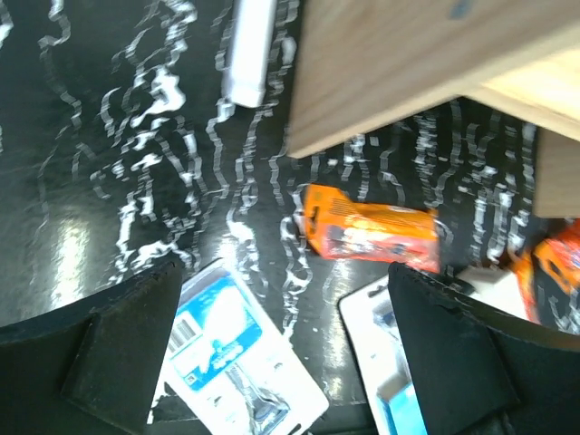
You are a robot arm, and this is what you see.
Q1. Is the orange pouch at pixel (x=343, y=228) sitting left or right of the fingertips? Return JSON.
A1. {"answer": "right"}

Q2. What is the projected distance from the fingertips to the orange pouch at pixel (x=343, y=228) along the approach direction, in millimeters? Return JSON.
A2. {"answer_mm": 143}

